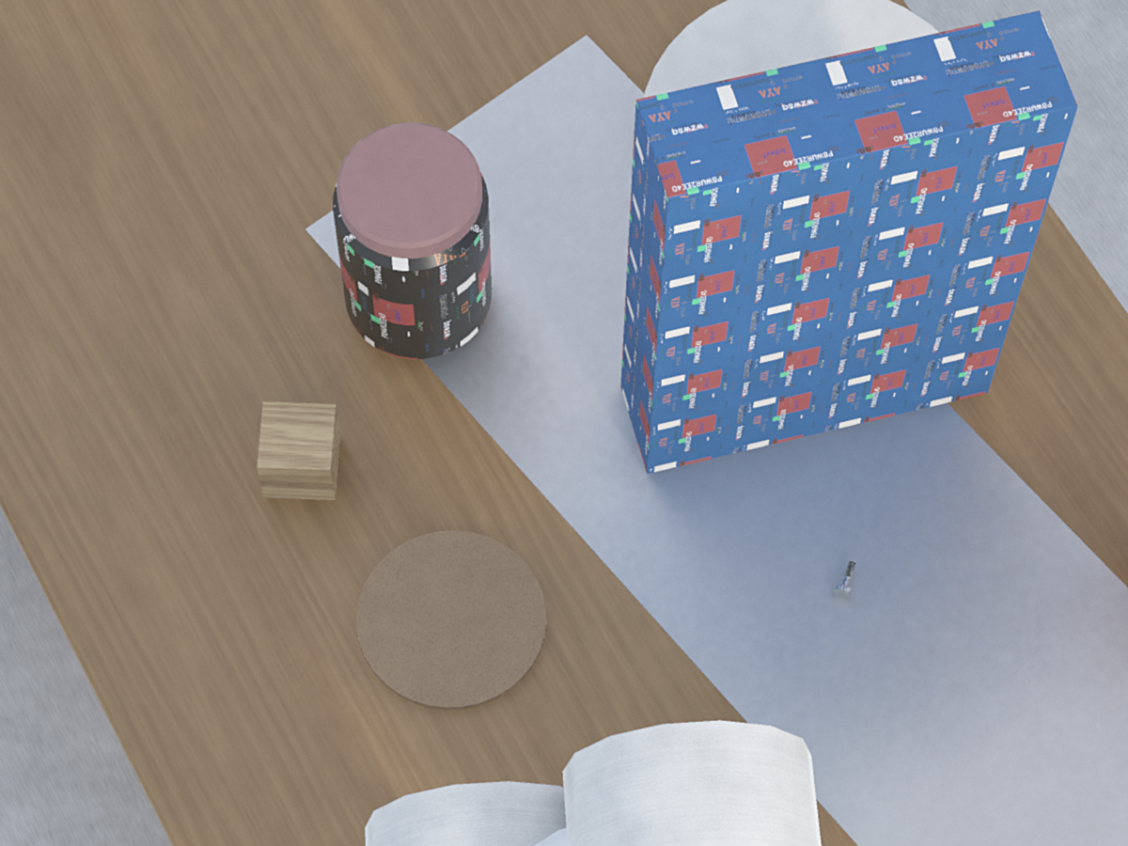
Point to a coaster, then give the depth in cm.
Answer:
[451, 619], 149.8 cm

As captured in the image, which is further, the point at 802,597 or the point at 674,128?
the point at 802,597

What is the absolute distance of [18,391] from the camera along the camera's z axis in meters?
1.559

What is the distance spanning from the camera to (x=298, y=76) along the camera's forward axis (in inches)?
64.92

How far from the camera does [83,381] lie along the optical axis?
156.2cm

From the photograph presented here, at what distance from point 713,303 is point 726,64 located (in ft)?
1.002

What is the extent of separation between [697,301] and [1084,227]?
137.2cm

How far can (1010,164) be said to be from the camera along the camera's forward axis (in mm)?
1330

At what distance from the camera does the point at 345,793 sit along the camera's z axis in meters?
1.460

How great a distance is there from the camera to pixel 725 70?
1642mm

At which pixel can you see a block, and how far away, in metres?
[299,450], 1.502 metres

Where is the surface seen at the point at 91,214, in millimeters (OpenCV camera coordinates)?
(-267, -118, 1608)

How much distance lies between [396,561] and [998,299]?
345 millimetres

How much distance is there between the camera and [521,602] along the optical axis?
1.503 meters

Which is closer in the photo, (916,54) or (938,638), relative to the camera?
(916,54)

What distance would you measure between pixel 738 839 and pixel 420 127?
1.616 feet

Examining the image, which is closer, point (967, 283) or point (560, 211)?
point (967, 283)

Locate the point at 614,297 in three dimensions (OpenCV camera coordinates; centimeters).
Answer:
(2.8, -7.0, 158.6)

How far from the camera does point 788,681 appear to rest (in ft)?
4.881
